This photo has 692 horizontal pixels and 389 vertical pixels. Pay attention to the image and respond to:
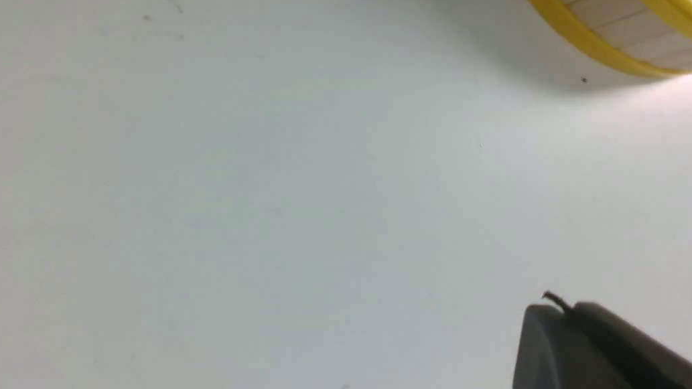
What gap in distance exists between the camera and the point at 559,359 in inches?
3.77

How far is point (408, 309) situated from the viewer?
0.283 meters

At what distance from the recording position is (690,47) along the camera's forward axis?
0.304 m

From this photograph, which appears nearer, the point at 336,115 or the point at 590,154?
the point at 336,115

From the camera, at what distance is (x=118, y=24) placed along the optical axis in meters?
0.240

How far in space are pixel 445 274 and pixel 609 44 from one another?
0.492 feet

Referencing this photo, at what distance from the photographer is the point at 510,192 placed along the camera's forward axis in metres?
0.311

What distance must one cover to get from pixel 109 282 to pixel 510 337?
19.3 centimetres

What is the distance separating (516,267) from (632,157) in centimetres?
10.2

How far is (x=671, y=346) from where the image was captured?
352 millimetres

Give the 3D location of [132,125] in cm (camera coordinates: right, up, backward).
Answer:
(-8.5, 2.8, -23.9)

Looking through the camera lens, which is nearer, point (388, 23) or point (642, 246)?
point (388, 23)

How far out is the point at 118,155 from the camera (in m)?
0.237

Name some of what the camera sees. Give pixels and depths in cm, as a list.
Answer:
- basket wall (605, 10): 29.9 cm

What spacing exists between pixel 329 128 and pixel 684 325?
24.4 cm

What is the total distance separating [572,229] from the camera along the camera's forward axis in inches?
12.87

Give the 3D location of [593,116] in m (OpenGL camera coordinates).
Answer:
(0.135, 0.043, -0.338)

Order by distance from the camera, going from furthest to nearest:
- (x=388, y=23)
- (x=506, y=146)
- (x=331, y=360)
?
1. (x=506, y=146)
2. (x=388, y=23)
3. (x=331, y=360)
